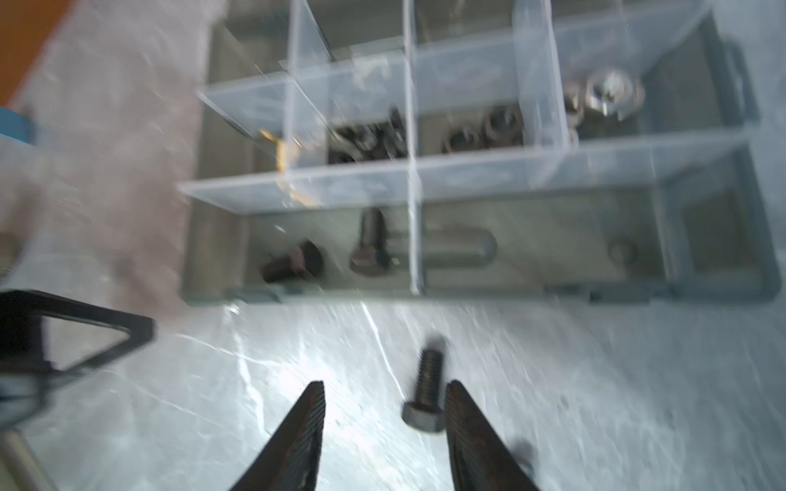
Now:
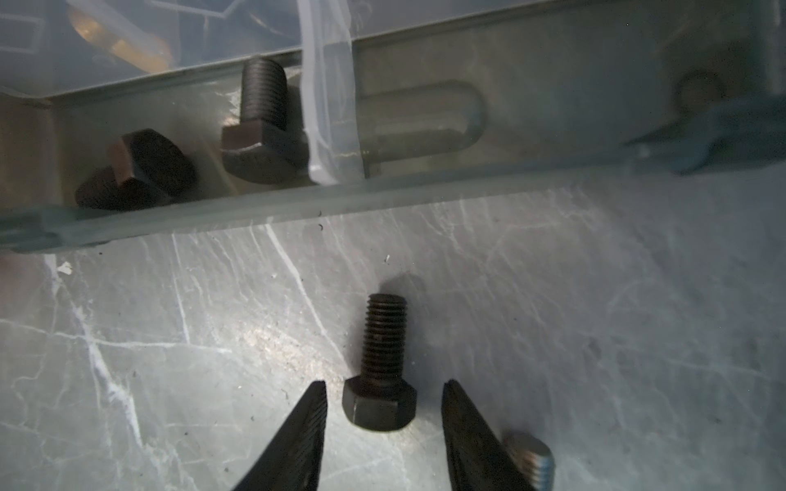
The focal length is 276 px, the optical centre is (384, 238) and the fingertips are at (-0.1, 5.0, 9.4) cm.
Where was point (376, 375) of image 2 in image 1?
[425, 396]
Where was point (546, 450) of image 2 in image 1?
[532, 468]
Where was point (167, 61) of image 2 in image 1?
[319, 203]
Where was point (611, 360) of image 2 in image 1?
[576, 412]
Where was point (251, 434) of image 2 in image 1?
[334, 433]
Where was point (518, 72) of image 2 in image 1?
[516, 226]
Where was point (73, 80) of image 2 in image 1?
[264, 206]
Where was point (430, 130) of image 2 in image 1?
[462, 253]
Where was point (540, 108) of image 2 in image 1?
[528, 248]
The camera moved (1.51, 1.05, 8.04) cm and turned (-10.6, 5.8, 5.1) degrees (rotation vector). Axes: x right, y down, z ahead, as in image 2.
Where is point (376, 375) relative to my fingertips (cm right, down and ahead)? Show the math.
Match in image 1: (425, 396)
Lens distortion: small, but non-square pixels can throw off triangulation
Depth by eye ≈ 9.4 cm
Right of the camera ≈ -0.3 cm
Down from the camera ≈ 4.4 cm
From the fingertips = (right, down, depth) − fingertips = (-0.3, 4.4, 9.4) − (-0.1, 5.0, 9.4) = (-0.2, -0.6, 0.0) cm
Is that point where the fingertips would close? yes
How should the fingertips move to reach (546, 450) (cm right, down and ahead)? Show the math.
Match in image 1: (532, 468)
Lens distortion: small
With the camera's turn undone = (532, 468) rotated by (10.6, -5.8, -5.1) degrees = (498, 374)
Shift in y = 374 − 450 = -76 px
Pixels from centre = 374 − 238 = 136 px
Depth = (focal length × move down − pixels from centre × move ahead) ÷ shift = (276 × 1.05 − 136 × 8.04) ÷ (-76) = (289.8 − 1093.44) ÷ (-76) = -803.64 ÷ (-76) = 10.6 cm
Right of the camera ≈ 6.3 cm
Down from the camera ≈ 7.7 cm
From the fingertips = (right, down, depth) − fingertips = (6.3, 7.7, 10.6) − (-0.1, 5.0, 9.4) = (6.4, 2.7, 1.2) cm
Is that point where the fingertips would close? no
